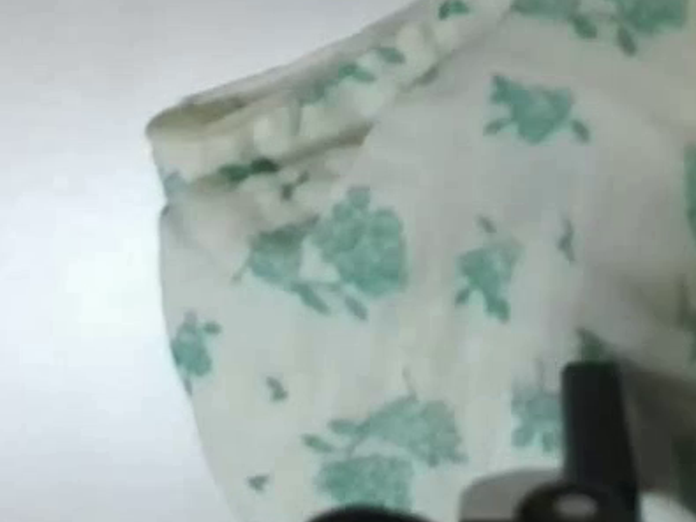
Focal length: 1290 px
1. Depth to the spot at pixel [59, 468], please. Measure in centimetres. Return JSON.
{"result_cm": 24.7}
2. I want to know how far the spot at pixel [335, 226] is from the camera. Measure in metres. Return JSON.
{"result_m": 0.178}
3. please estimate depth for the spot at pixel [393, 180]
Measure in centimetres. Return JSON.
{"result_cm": 17.5}
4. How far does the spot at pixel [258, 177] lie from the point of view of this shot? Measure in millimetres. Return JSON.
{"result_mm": 202}
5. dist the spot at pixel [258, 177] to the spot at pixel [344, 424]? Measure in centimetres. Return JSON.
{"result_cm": 4.2}
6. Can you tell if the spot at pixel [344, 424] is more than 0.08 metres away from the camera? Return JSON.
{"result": true}
